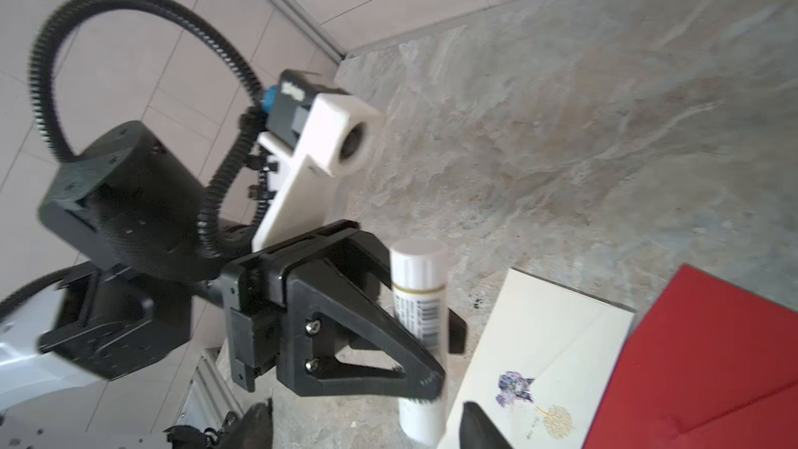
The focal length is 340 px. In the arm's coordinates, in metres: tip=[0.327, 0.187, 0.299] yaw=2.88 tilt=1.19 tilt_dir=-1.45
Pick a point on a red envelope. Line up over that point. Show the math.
Red envelope: pixel (730, 423)
Where the gripper would land: (598, 448)
Gap right in the picture ≈ 0.082 m
Gap up in the picture ≈ 0.012 m
Picture right, in the arm's axes = (cos(yaw), sin(yaw)) = (cos(2.88), sin(2.88)) = (-0.966, 0.259)
Picture up, in the arm's axes = (-sin(yaw), cos(yaw)) = (-0.259, -0.966)
Move = gap right × picture right + gap up × picture up = 0.082 × (-0.966, 0.259) + 0.012 × (-0.259, -0.966) = (-0.082, 0.010) m
Goal = tip + move = (0.327, 0.187) + (-0.082, 0.010) = (0.245, 0.197) m
Length of the move = √((-0.082)² + 0.010²) = 0.083 m
Lined up before moving (within 0.02 m)? 0.083 ≥ 0.02, so no
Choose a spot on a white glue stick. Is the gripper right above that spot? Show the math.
White glue stick: pixel (420, 261)
Where the gripper would land: (598, 448)
Gap right in the picture ≈ 0.008 m, ignoring height (the point only appears left of the landing spot because of the viewpoint)
Gap up in the picture ≈ 0.054 m
Picture right, in the arm's axes = (cos(yaw), sin(yaw)) = (cos(2.88), sin(2.88)) = (-0.966, 0.259)
Picture up, in the arm's axes = (-sin(yaw), cos(yaw)) = (-0.259, -0.966)
Move = gap right × picture right + gap up × picture up = 0.008 × (-0.966, 0.259) + 0.054 × (-0.259, -0.966) = (-0.022, -0.050) m
Goal = tip + move = (0.327, 0.187) + (-0.022, -0.050) = (0.305, 0.137) m
Length of the move = √((-0.022)² + (-0.050)²) = 0.055 m
Lined up (within 0.02 m)? 0.055 ≥ 0.02, so no
